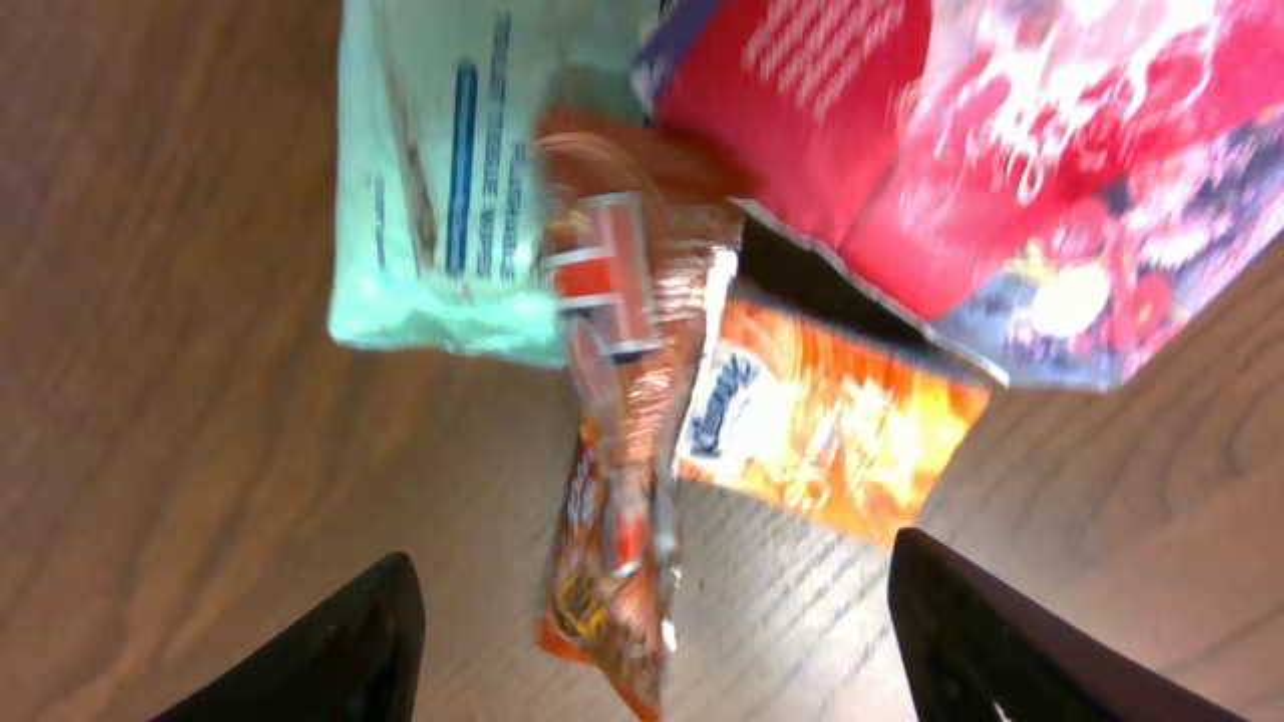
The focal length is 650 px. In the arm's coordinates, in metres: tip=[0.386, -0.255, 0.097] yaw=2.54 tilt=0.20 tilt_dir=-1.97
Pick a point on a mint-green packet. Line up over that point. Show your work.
Mint-green packet: at (456, 67)
Going straight down, the gripper lands at: (652, 394)
Error right in the image ≈ -0.046 m
Error up in the image ≈ 0.088 m
Image right, in the arm's axes = (cos(yaw), sin(yaw)) = (cos(2.54), sin(2.54)) = (-0.824, 0.566)
Image up, in the arm's axes = (-sin(yaw), cos(yaw)) = (-0.566, -0.824)
Move = error right × image right + error up × image up = -0.046 × (-0.824, 0.566) + 0.088 × (-0.566, -0.824) = (-0.012, -0.099) m
New position = tip + move = (0.386, -0.255) + (-0.012, -0.099) = (0.374, -0.354) m
Distance to move = √((-0.012)² + (-0.099)²) = 0.100 m
Lined up already (within 0.02 m)? 0.100 ≥ 0.02, so no
